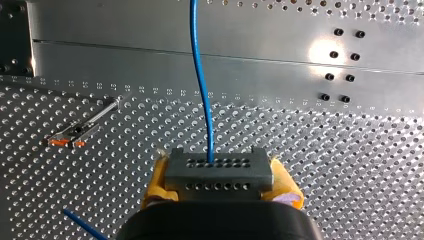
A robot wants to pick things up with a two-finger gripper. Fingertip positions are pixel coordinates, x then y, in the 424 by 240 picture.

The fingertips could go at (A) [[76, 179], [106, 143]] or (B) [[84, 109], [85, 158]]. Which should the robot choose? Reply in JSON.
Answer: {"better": "B", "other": "misses"}

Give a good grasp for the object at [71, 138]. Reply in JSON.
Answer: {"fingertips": [[38, 130], [111, 137]]}

